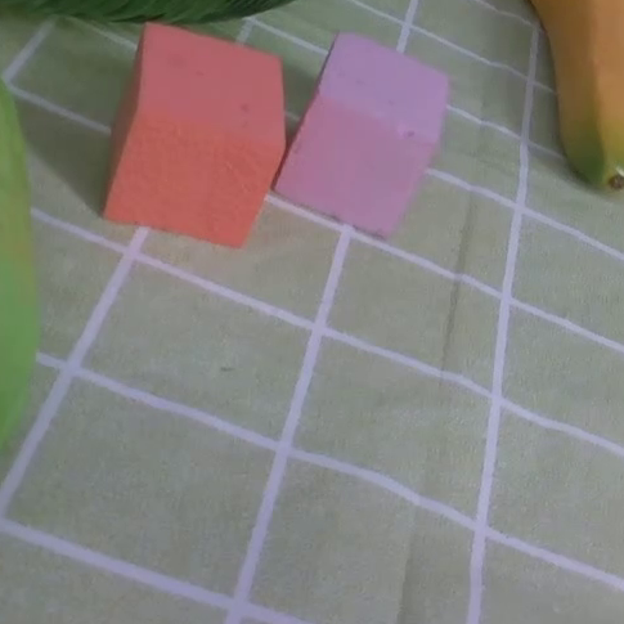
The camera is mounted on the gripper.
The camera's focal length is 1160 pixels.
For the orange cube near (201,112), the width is 3.9 cm.
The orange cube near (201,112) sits 26.7 cm from the camera.
